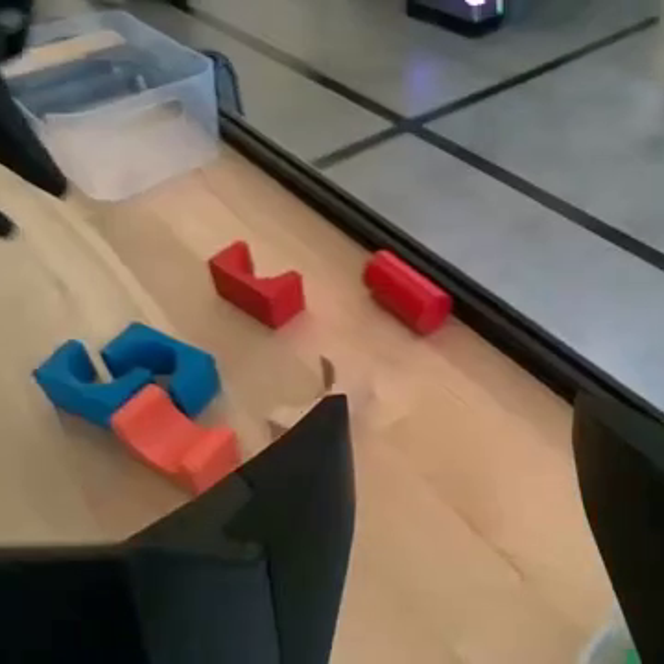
### If someone who confuses left with right were asked to point at the object on the left here, which would they point at, the red block at (268,296) or the blue block at (144,349)?
the red block

### If this photo were flipped top to bottom, would the blue block at (144,349) appear to the left or right of the red block at (268,296)?
left

